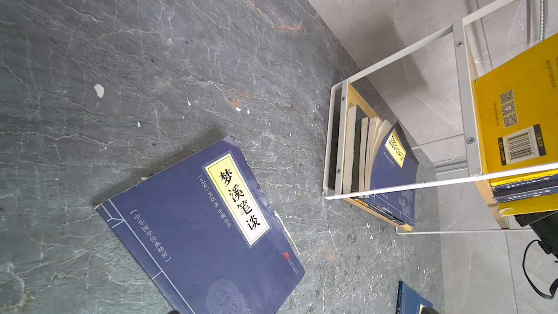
### Pick the larger one by real-world size: the navy book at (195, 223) or the yellow label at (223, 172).
1: the yellow label 2: the navy book
2

### To head to the yellow label, should the navy book move down or up in the image?
1: down 2: up
2

